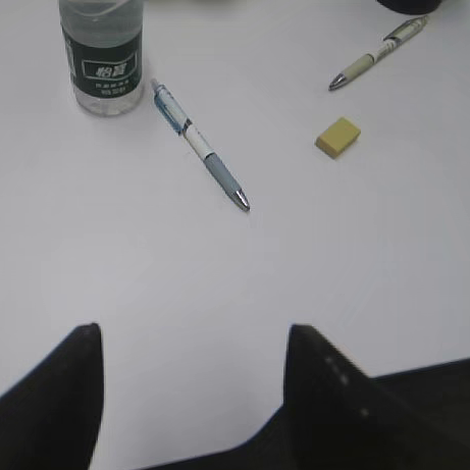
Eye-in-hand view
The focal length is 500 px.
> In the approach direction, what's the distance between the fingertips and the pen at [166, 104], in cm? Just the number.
33.5
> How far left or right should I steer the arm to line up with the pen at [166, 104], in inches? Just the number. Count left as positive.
+0.7
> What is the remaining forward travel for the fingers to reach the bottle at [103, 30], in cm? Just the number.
26.1
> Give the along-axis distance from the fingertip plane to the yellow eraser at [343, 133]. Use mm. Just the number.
321
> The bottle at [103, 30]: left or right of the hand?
left
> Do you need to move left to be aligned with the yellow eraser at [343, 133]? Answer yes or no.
No.
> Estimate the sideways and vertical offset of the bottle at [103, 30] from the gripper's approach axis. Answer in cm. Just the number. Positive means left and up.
[+5.7, +7.8]
